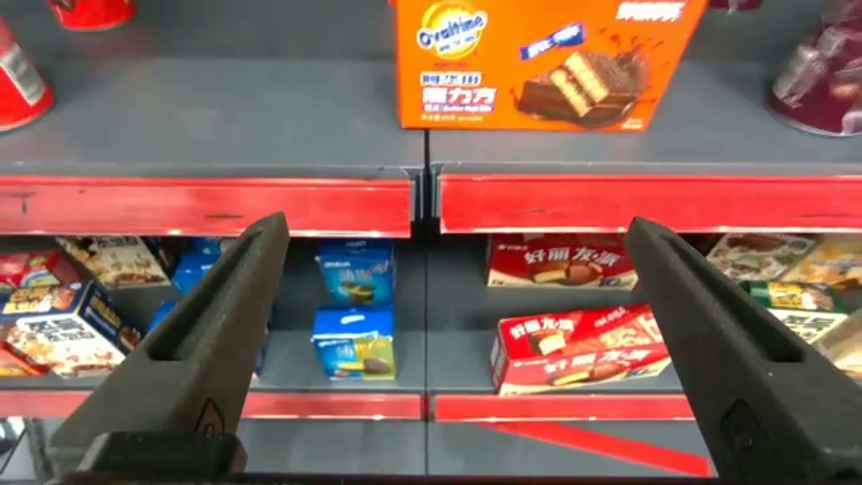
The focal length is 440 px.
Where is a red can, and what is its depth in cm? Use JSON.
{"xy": [24, 92], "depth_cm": 30.9}
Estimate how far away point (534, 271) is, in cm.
68.7
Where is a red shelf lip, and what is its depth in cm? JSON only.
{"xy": [337, 208], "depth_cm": 29.2}
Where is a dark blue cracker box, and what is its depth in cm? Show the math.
Position in the image: (352, 332)
Opposite edges: (314, 344), (392, 342)
Span in pixels = sqrt((392 - 314)^2 + (344 - 342)^2) = 78 px
True span ≈ 9.5 cm
Depth = focal length * true span / span in pixels = 440 * 9.5 / 78 = 53.6 cm
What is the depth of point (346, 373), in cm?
59.8
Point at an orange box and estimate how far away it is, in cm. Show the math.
Position in the image: (540, 65)
Opposite edges: (398, 66), (676, 66)
Span in pixels = 676 - 398 = 278 px
True span ≈ 17.2 cm
Depth = focal length * true span / span in pixels = 440 * 17.2 / 278 = 27.2 cm
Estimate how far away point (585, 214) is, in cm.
29.5
